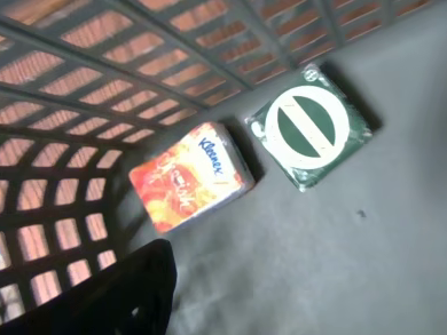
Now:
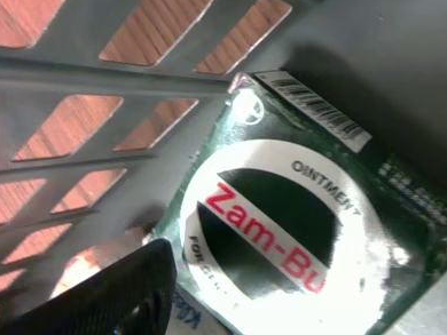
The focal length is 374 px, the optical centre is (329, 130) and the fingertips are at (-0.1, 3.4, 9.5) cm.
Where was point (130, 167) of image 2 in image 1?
[241, 91]
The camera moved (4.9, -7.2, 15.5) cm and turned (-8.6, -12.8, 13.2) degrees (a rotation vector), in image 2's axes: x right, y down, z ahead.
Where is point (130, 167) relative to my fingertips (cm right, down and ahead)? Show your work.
Match in image 1: (241, 91)
Lens distortion: small
Corrected for the turn = (241, 91) rotated by (8.6, 12.8, -13.2) degrees = (312, 47)
Parallax in x = 312 - 130 = 182 px
Pixels from centre = 312 - 329 = -17 px
Depth = (focal length * move right - pixels from centre * move ahead) / parallax = (374 * 4.9 - (-17) * 15.5) / 182 = (1832.6 - (-263.5)) / 182 = 2096.1 / 182 = 11.5 cm
Right of the camera = (x - centre x) * depth / focal length = (130 - 329) * 11.5 / 374 = -6.1 cm
Down from the camera = (y - centre y) * depth / focal length = (167 - 130) * 11.5 / 374 = 1.1 cm
Offset = (right, down, depth) - fingertips = (-6.1, 1.1, 11.5) - (-0.1, 3.4, 9.5) = (-6.0, -2.3, 2.0) cm
Between the fingers? no
